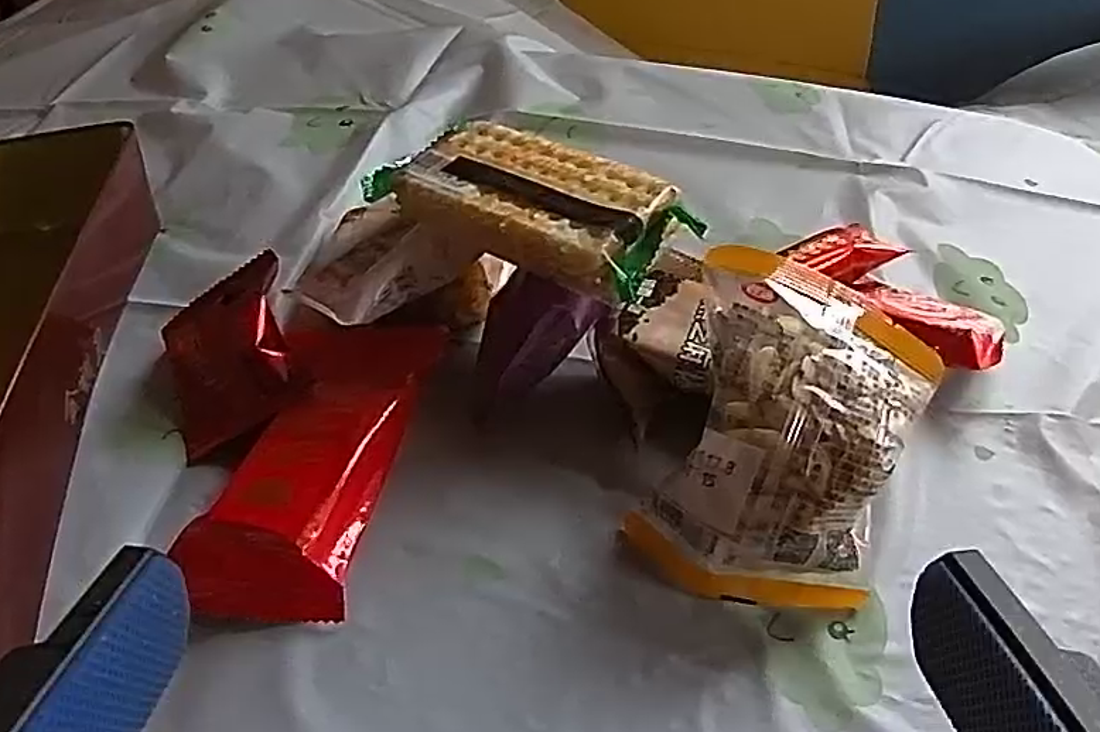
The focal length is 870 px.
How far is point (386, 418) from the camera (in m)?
0.27
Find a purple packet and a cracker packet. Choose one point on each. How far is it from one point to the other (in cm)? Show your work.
Purple packet: pixel (535, 322), depth ≈ 26.2 cm
Cracker packet: pixel (817, 386), depth ≈ 22.5 cm
Offset across the image ≈ 7.8 cm
Depth offset = 26.2 - 22.5 = 3.7 cm
Distance = √(offset across the image² + depth offset²) = √(7.8² + 3.7²) = 8.6 cm
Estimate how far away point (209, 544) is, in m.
0.23
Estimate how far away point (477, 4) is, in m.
0.66
